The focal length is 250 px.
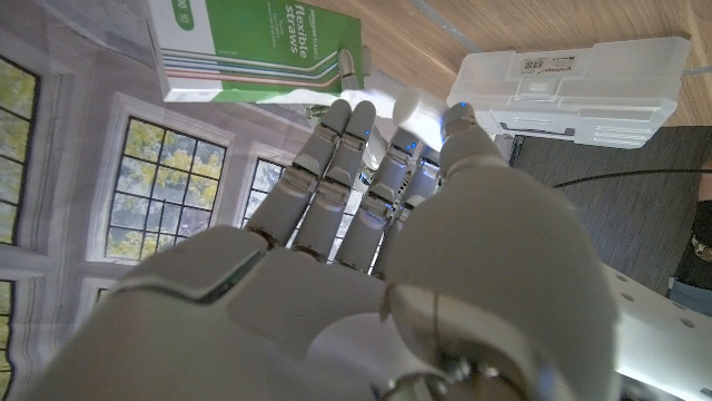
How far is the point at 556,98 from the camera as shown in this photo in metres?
0.38

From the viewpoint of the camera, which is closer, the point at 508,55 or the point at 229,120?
the point at 508,55

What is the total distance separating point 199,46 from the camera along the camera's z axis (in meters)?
0.19

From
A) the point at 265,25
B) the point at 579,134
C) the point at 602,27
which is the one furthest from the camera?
the point at 579,134

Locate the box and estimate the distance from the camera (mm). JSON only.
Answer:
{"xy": [250, 45], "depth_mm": 206}

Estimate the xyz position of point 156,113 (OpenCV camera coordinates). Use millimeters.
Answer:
(-388, -168, 471)

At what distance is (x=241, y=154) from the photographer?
0.55 meters

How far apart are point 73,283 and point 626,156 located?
234.7cm

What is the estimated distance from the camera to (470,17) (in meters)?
0.39

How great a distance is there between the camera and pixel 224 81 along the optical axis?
0.20 metres

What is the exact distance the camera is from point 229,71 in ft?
0.66

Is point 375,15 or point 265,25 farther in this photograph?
point 375,15

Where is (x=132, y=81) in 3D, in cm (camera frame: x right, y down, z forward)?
(-41.2, -21.2, 44.8)

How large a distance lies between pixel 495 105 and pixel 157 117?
24.65 inches

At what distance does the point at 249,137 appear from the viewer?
1.790 ft

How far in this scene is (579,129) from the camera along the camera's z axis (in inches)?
16.07

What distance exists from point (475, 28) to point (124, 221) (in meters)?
0.72

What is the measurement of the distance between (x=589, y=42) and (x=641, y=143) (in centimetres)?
16.7
